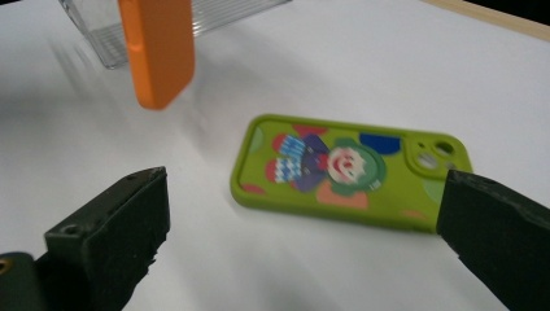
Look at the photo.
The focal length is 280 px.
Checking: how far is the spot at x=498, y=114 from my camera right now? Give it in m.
0.224 m
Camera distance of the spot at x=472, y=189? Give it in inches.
3.0 in
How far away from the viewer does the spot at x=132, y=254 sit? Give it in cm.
6.9 cm
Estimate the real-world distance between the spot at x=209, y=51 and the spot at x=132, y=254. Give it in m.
0.275 m
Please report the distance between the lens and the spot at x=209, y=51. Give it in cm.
30.5 cm
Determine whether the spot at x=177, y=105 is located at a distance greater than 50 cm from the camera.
no
